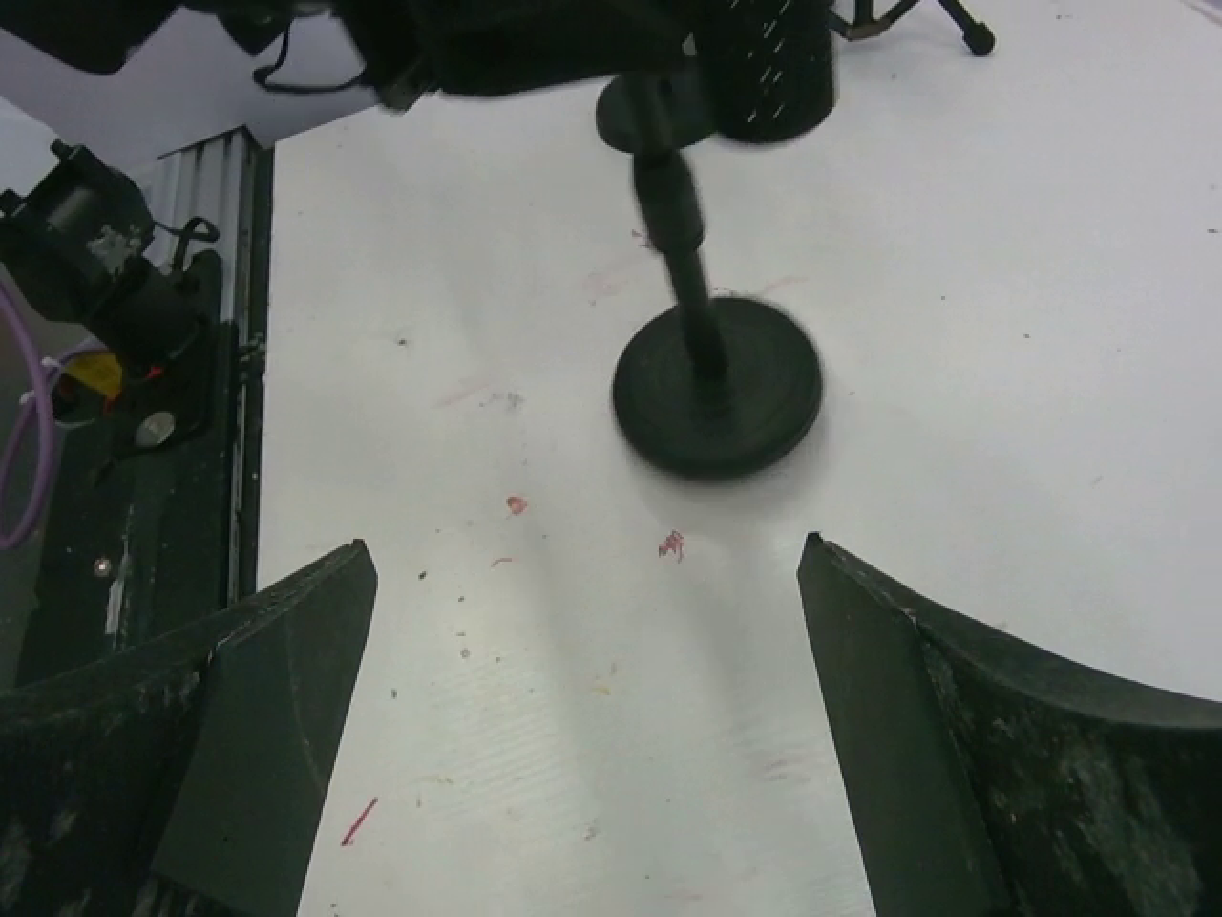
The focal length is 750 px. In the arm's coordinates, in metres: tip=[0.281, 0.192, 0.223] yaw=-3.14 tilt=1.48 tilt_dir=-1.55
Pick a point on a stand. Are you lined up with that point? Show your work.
Stand: at (718, 381)
Where the gripper would land if it went straight down: (696, 783)
Error right in the image ≈ 0.028 m
Error up in the image ≈ 0.195 m
Image right, in the arm's axes = (cos(yaw), sin(yaw)) = (cos(-3.14), sin(-3.14)) = (-1.000, -0.002)
Image up, in the arm's axes = (-sin(yaw), cos(yaw)) = (0.002, -1.000)
Move = error right × image right + error up × image up = 0.028 × (-1.000, -0.002) + 0.195 × (0.002, -1.000) = (-0.028, -0.195) m
New position = tip + move = (0.281, 0.192) + (-0.028, -0.195) = (0.253, -0.003) m
Length of the move = √((-0.028)² + (-0.195)²) = 0.197 m
Lined up (within 0.02 m)? 0.197 ≥ 0.02, so no
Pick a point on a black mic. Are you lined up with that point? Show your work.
Black mic: at (760, 48)
Where the gripper would land if it went straight down: (696, 783)
Error right in the image ≈ 0.051 m
Error up in the image ≈ 0.141 m
Image right, in the arm's axes = (cos(yaw), sin(yaw)) = (cos(-3.14), sin(-3.14)) = (-1.000, -0.002)
Image up, in the arm's axes = (-sin(yaw), cos(yaw)) = (0.002, -1.000)
Move = error right × image right + error up × image up = 0.051 × (-1.000, -0.002) + 0.141 × (0.002, -1.000) = (-0.051, -0.141) m
New position = tip + move = (0.281, 0.192) + (-0.051, -0.141) = (0.230, 0.051) m
Length of the move = √((-0.051)² + (-0.141)²) = 0.150 m
Lined up (within 0.02 m)? 0.150 ≥ 0.02, so no
